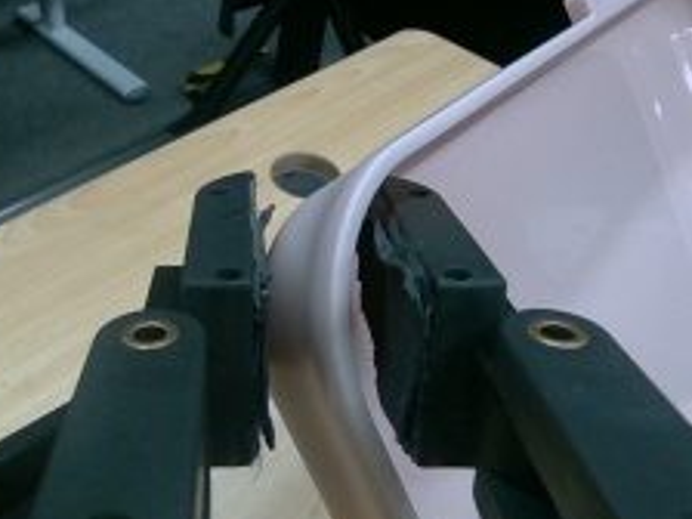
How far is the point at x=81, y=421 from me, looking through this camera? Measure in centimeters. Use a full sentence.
The point at x=81, y=421 has a depth from the camera of 6.0 centimeters.
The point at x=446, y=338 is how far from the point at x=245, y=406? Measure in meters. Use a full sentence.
The Euclidean distance from the point at x=245, y=406 to the point at x=446, y=338 measures 0.026 meters.
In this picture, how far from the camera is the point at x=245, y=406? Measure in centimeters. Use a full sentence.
The point at x=245, y=406 is at a depth of 8.5 centimeters.
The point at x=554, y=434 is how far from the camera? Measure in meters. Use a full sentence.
The point at x=554, y=434 is at a depth of 0.066 meters.
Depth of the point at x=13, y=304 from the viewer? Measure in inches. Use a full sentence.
The point at x=13, y=304 has a depth from the camera of 13.5 inches.
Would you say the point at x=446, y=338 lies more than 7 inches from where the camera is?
no
